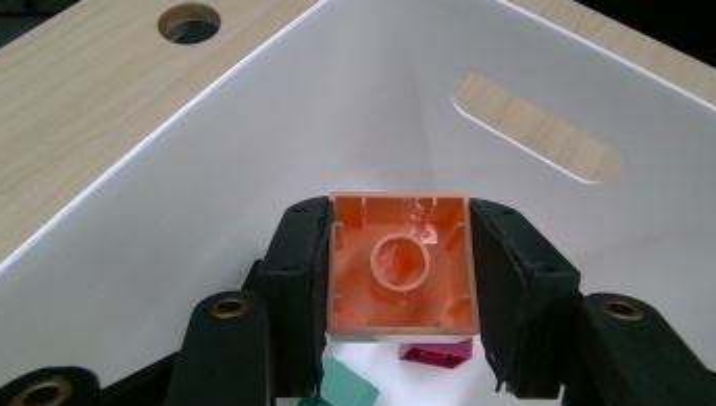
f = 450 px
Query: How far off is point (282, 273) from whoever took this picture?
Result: Around 7.4 centimetres.
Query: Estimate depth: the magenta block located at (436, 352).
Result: Around 23.0 centimetres.
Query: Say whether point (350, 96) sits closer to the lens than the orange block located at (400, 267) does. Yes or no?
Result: No.
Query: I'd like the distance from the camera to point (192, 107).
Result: Around 13.9 centimetres.
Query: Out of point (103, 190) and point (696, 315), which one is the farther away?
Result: Point (696, 315).
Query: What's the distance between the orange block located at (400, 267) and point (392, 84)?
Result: Around 14.6 centimetres.
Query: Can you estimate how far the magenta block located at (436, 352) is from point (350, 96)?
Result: Around 13.6 centimetres.
